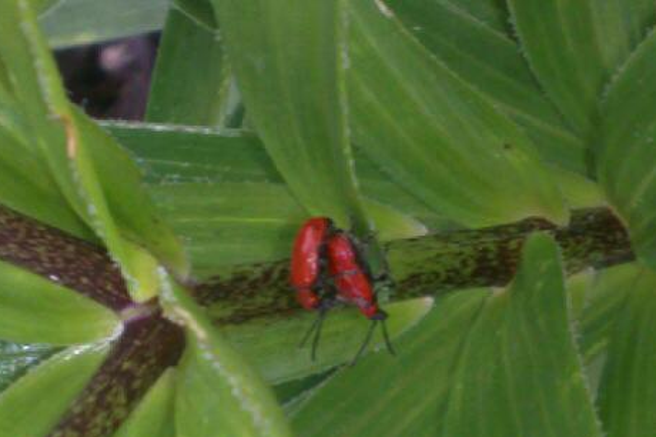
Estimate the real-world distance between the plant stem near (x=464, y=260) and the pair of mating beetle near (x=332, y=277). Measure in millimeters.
18 millimeters

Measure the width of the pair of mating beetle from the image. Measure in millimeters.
7 millimeters

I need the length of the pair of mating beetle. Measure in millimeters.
12 millimeters

